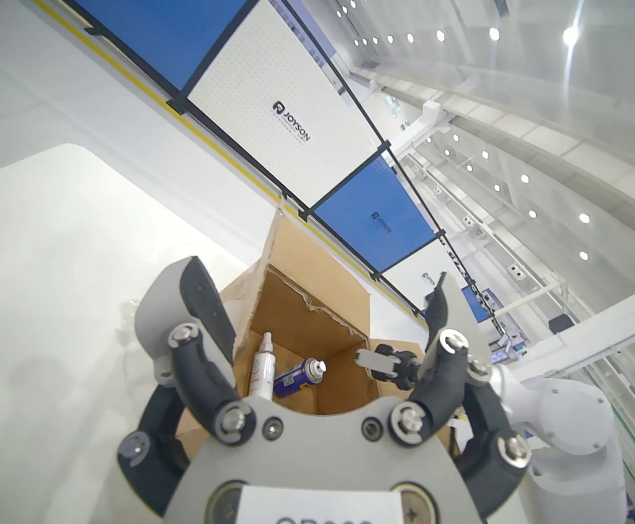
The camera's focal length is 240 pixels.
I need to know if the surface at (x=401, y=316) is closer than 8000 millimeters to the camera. Yep
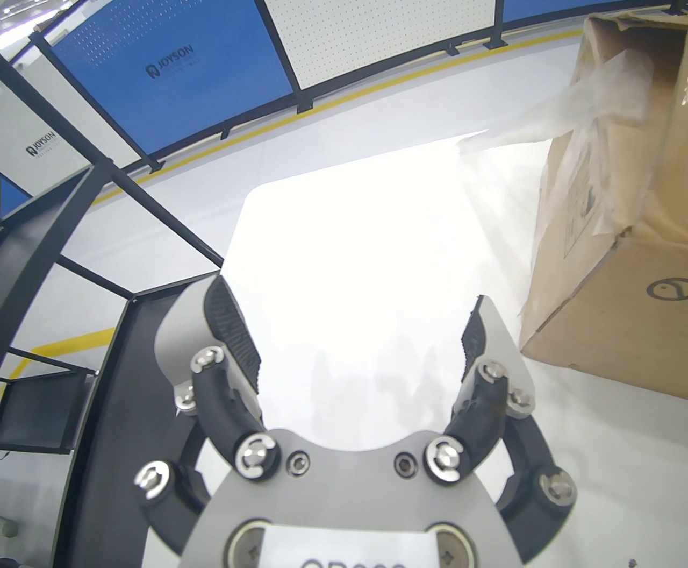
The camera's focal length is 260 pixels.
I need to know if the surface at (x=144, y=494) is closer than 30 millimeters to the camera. Nope
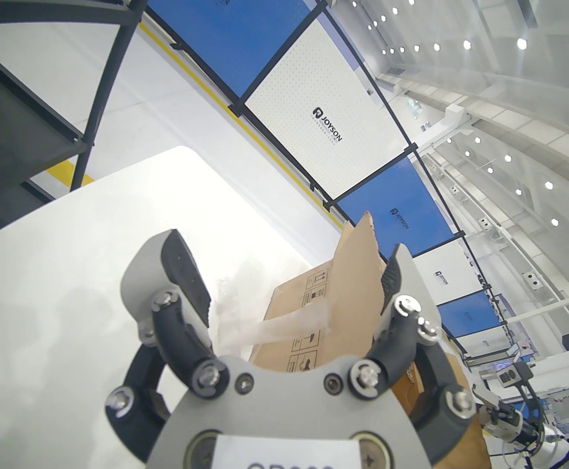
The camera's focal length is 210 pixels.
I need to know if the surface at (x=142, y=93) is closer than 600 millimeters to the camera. Nope
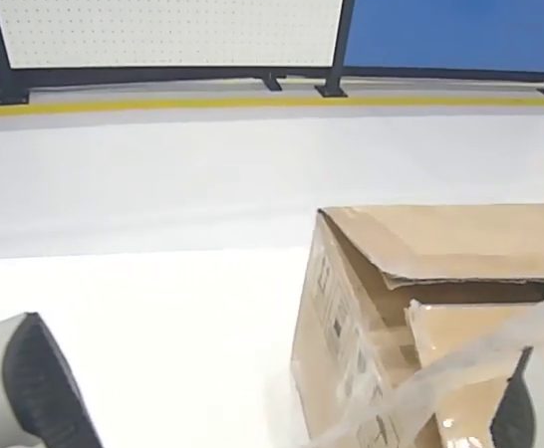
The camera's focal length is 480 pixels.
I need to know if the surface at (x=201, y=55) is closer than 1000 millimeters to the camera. Nope
